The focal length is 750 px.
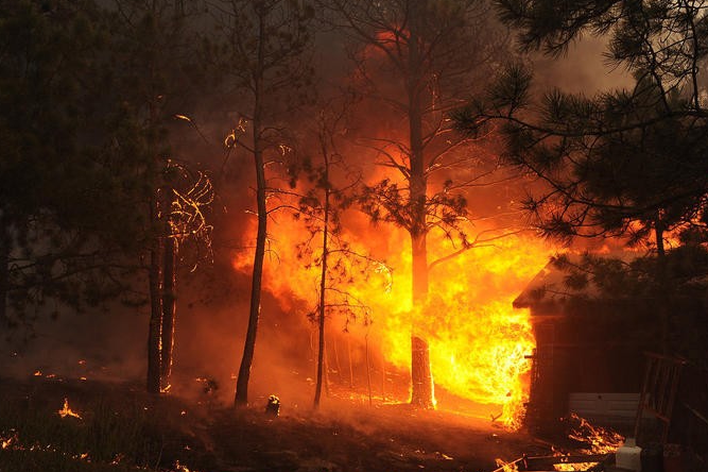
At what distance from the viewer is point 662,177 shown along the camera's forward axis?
777 cm

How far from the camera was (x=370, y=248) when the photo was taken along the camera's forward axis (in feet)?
91.6

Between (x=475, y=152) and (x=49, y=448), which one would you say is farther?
(x=475, y=152)

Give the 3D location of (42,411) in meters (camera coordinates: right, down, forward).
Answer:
(-5.21, 2.94, 12.56)

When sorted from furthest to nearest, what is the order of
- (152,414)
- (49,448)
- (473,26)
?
1. (473,26)
2. (152,414)
3. (49,448)

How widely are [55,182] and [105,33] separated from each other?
3.18 metres

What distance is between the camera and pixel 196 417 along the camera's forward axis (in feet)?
53.3

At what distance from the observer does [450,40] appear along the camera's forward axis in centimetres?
2372

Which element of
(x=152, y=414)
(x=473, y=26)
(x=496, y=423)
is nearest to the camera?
(x=152, y=414)

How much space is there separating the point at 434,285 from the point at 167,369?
9.01 meters

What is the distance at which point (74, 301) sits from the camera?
45.0 feet

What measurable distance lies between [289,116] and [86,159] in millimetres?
11842

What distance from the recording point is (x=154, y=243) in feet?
45.1

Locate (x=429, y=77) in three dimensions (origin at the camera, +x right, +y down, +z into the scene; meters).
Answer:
(2.42, -5.11, 24.19)

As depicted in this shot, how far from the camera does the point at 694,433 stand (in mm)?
14834

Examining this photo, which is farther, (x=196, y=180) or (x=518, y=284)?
(x=518, y=284)

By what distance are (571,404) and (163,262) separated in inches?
457

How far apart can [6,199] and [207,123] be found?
43.7 feet

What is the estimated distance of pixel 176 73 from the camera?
64.8 ft

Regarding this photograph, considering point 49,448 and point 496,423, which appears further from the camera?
point 496,423

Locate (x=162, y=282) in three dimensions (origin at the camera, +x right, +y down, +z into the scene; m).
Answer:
(-5.42, 1.31, 21.24)

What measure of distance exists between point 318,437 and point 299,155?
26.5 ft

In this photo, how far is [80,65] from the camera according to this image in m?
11.6
